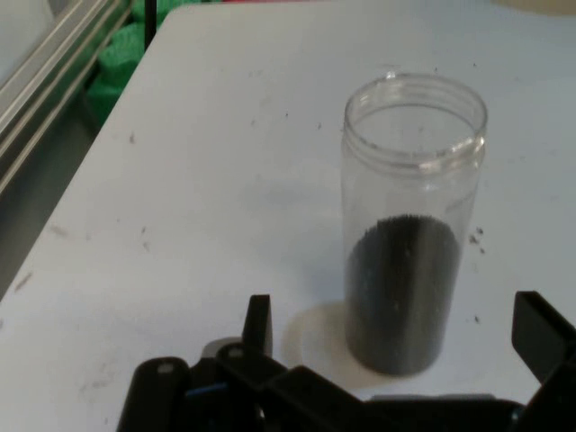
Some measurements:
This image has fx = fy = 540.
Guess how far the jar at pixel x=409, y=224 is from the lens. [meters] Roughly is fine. 0.25
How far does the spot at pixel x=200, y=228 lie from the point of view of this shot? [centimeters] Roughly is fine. 47
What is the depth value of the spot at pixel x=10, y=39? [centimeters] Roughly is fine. 75
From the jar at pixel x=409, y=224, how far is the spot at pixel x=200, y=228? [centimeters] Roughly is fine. 25
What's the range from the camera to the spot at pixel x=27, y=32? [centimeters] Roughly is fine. 79
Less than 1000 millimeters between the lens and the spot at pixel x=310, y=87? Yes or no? yes
